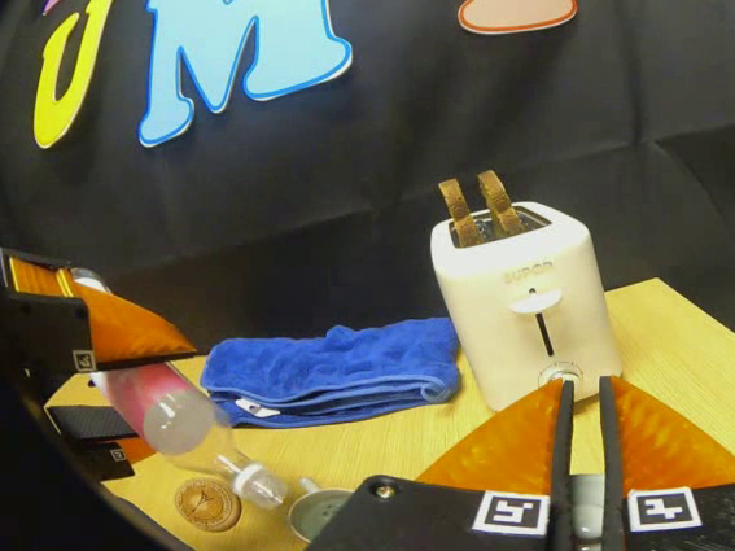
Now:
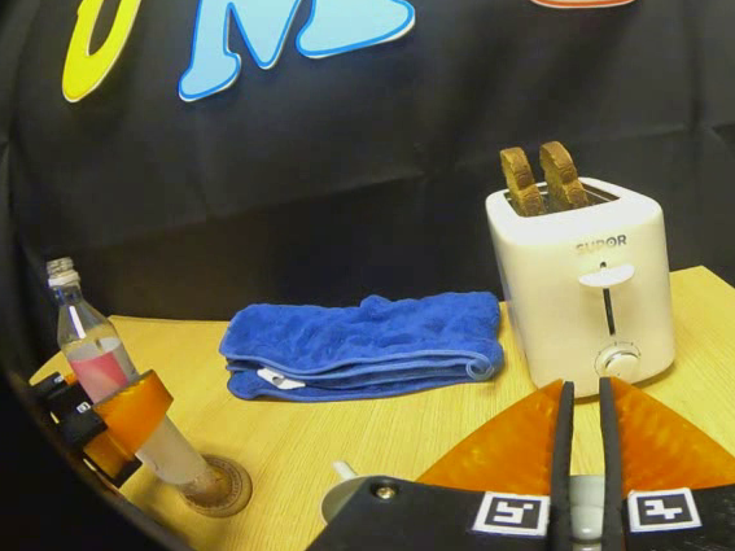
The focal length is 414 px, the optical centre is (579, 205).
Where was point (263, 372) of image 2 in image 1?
[241, 402]
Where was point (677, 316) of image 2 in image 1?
[623, 333]
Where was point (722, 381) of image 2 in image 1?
[670, 394]
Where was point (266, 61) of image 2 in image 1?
[216, 105]
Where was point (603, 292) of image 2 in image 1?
[536, 317]
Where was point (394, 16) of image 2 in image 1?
[333, 54]
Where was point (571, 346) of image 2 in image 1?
[515, 368]
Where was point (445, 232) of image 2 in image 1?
[398, 263]
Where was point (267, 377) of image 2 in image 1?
[245, 407]
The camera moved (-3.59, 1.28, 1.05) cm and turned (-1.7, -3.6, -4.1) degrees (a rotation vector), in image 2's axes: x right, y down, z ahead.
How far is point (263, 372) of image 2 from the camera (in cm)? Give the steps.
Same point in image 1: (241, 402)
Lens distortion: too large to triangulate
Estimated depth ≈ 29.8 cm
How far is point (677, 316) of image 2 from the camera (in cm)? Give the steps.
Same point in image 1: (623, 333)
Lens distortion: too large to triangulate
Estimated depth ≈ 43.2 cm
